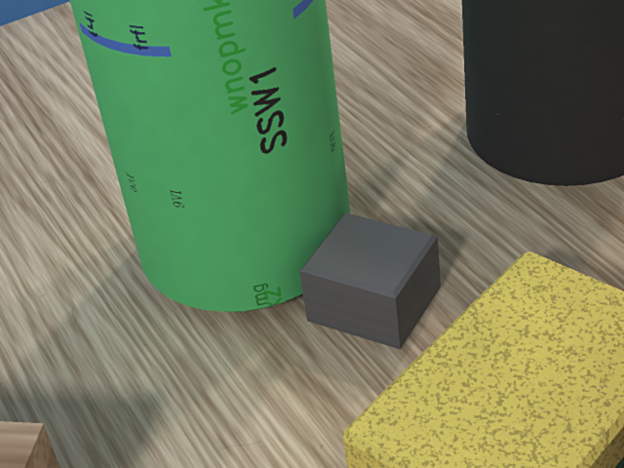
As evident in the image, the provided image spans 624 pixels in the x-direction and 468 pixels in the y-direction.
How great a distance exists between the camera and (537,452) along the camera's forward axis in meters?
0.322

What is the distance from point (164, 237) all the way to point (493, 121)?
0.434 feet

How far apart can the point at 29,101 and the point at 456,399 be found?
272 millimetres

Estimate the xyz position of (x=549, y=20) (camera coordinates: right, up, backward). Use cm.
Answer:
(7.9, 7.1, -40.2)

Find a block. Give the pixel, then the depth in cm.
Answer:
[371,279], 38.1 cm

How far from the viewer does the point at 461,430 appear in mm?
331

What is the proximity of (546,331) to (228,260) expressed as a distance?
0.339 feet

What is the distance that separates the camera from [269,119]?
1.183ft

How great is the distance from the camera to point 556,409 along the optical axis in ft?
1.093

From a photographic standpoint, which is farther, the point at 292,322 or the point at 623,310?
the point at 292,322

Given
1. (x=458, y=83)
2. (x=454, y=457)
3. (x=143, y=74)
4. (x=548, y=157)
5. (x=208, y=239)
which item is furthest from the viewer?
(x=458, y=83)

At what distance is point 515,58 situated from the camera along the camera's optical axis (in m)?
0.418

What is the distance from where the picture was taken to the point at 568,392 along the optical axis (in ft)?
1.106

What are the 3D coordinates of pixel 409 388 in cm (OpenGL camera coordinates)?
(2.8, -4.4, -34.5)

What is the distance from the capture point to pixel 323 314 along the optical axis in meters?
0.397

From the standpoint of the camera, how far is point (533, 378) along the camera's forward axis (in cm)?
34.2

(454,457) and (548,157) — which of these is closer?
(454,457)

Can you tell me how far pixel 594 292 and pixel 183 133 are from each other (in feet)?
0.433
